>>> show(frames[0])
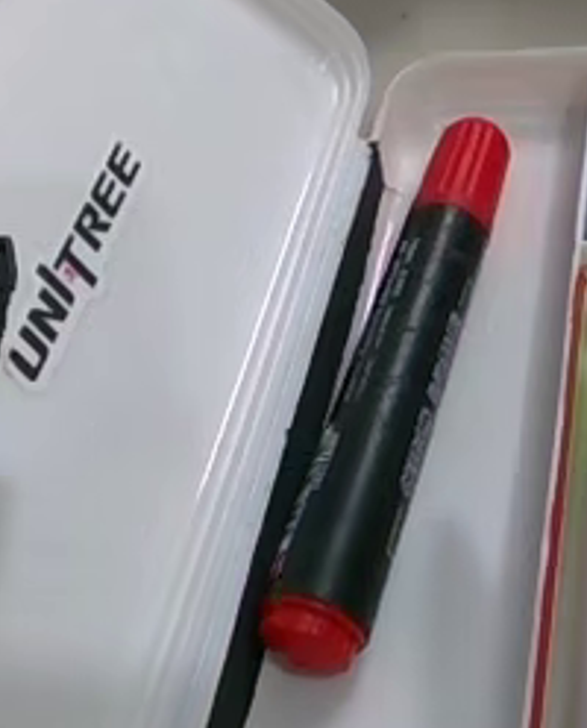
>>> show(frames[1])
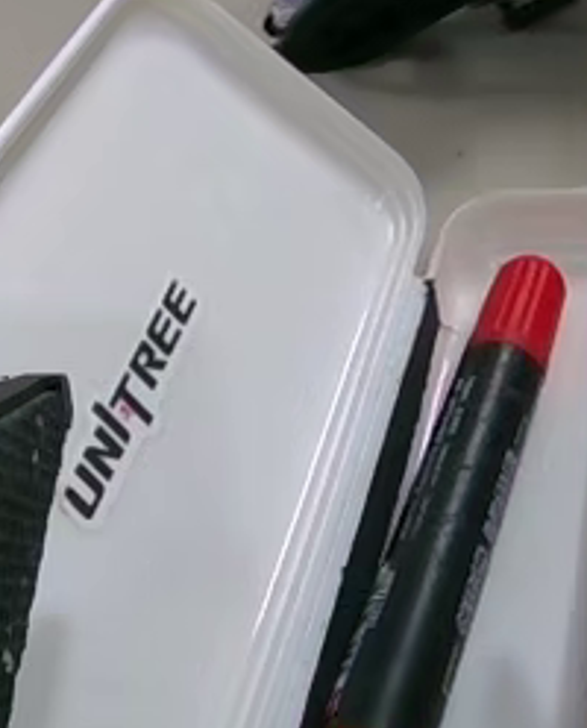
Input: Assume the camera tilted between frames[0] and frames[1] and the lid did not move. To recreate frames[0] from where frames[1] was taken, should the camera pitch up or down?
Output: down
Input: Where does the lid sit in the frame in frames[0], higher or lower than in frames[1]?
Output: higher
